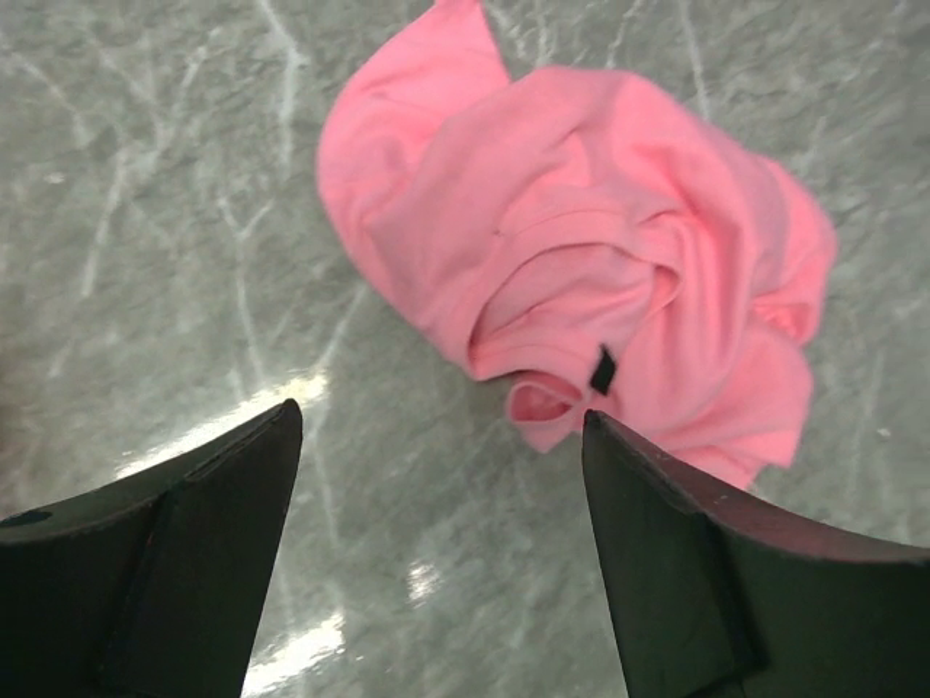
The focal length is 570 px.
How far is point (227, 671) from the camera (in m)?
0.105
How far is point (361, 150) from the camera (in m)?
0.321
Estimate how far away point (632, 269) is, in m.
0.274
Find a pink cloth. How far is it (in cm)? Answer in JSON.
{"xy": [547, 217], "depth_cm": 27.2}
